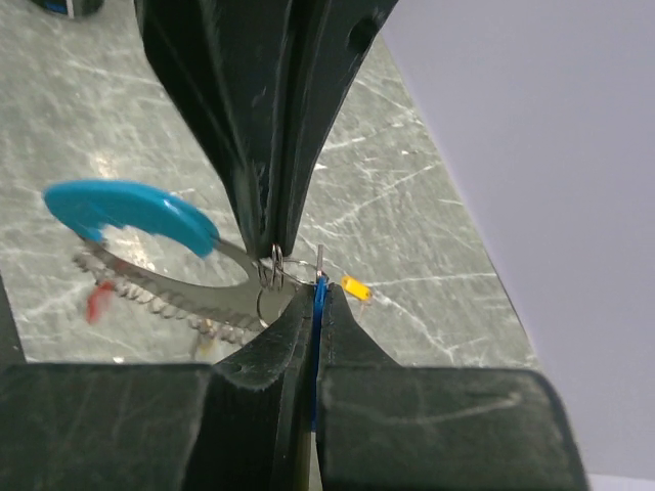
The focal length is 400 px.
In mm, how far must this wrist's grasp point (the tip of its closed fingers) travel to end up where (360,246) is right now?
479

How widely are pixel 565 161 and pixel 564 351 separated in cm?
32.9

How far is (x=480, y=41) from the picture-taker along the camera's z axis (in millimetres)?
693

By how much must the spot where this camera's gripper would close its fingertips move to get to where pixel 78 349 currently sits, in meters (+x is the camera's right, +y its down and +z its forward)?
(-0.255, 0.089, 0.255)

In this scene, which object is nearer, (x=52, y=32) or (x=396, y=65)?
(x=52, y=32)

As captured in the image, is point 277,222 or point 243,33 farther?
point 277,222

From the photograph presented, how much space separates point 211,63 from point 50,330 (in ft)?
1.388

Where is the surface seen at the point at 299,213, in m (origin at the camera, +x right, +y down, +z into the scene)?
(-0.012, -0.010, 0.133)

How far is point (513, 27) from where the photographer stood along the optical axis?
643 millimetres

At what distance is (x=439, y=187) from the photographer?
0.766 metres

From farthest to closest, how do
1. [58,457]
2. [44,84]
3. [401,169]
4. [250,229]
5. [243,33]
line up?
[401,169] → [44,84] → [250,229] → [243,33] → [58,457]

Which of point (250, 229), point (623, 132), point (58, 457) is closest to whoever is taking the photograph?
point (58, 457)

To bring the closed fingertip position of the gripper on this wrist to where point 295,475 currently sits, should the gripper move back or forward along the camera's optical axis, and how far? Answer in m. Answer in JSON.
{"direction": "back", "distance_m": 0.073}

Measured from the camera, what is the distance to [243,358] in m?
0.081

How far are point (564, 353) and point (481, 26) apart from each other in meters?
0.587

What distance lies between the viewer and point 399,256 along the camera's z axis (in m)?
0.659

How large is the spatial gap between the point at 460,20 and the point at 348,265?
1.602ft

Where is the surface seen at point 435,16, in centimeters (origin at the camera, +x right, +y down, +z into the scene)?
(18.8, -42.4, 74.8)

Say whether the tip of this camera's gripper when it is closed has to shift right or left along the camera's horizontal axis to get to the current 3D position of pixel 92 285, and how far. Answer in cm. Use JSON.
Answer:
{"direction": "left", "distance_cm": 25.5}

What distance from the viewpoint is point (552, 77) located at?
61.7 centimetres

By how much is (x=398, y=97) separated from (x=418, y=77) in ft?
0.211

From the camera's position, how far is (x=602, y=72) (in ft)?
1.846

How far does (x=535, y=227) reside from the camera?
69.6cm

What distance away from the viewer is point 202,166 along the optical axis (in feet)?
1.769

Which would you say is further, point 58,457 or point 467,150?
point 467,150

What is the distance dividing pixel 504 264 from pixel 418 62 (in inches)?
17.03

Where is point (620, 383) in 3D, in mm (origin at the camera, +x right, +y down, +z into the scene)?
(454, 222, 633)
